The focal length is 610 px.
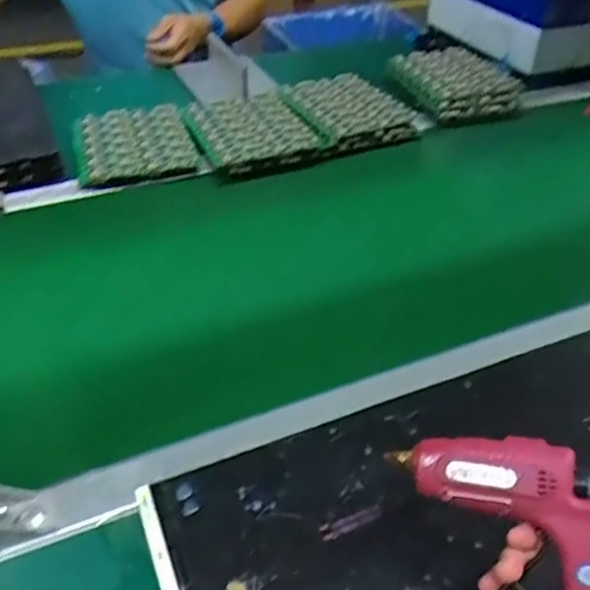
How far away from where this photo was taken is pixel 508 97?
987 mm

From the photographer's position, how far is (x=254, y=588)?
414 mm

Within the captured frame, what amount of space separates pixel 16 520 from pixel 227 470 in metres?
0.154

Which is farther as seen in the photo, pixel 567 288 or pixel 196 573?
pixel 567 288

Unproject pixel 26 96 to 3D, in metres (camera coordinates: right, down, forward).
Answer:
(-0.413, -0.305, 0.936)

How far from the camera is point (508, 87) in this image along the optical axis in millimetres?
973

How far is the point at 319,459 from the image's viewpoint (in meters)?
0.489

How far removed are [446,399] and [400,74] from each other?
27.27 inches

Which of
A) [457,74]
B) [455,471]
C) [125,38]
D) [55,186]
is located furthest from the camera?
[125,38]

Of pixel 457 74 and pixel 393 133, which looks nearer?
pixel 393 133

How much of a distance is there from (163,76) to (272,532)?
83.5 cm

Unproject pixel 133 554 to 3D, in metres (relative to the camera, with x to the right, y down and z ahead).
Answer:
(-0.116, 0.187, 0.438)

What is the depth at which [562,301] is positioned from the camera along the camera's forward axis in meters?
1.421

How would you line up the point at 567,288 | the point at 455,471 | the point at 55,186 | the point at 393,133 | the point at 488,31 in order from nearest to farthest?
the point at 455,471
the point at 55,186
the point at 393,133
the point at 488,31
the point at 567,288

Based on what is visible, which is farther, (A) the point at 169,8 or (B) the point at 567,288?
(B) the point at 567,288

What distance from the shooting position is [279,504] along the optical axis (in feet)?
1.518

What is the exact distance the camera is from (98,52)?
4.262 feet

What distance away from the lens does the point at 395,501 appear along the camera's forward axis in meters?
0.467

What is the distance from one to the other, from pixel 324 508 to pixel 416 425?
0.364 ft

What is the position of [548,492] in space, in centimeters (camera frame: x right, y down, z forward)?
(15.0, 11.7, 36.0)

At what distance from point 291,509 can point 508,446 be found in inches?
6.75

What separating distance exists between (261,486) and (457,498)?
158mm

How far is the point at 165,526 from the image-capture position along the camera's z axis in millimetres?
444
